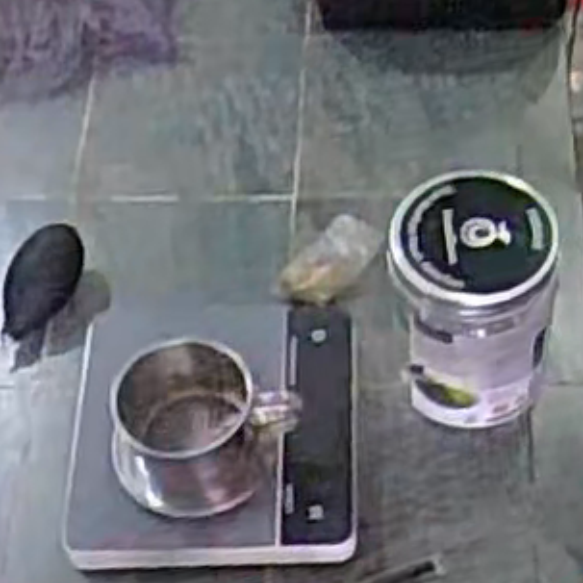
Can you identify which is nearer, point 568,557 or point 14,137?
point 568,557

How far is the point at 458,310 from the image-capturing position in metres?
0.66

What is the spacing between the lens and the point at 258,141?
934 mm

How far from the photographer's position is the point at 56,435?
30.84 inches

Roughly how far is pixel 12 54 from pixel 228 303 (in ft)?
0.91

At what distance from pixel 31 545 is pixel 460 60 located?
47.1 centimetres

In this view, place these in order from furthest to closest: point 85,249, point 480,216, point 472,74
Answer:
1. point 472,74
2. point 85,249
3. point 480,216

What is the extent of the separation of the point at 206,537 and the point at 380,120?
13.93 inches

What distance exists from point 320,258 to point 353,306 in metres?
0.04

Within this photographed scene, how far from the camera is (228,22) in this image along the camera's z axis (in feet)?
3.29

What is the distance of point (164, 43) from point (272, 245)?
209 millimetres

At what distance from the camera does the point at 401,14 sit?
96.4 cm

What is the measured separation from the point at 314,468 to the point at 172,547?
91 millimetres

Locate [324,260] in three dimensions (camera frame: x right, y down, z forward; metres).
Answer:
(0.021, -0.019, 0.823)

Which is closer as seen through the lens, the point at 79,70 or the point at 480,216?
the point at 480,216

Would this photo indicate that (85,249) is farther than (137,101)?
No

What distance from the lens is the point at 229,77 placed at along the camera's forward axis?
969 mm

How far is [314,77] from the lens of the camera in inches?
36.90

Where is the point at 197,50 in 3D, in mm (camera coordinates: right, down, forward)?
(-68, -176, 983)

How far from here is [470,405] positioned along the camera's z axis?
74.1 cm

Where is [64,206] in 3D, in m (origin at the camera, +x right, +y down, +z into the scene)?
(-0.156, -0.057, 0.919)

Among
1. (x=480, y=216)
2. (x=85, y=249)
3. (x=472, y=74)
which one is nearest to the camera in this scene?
(x=480, y=216)

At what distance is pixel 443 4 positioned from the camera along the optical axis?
0.96m
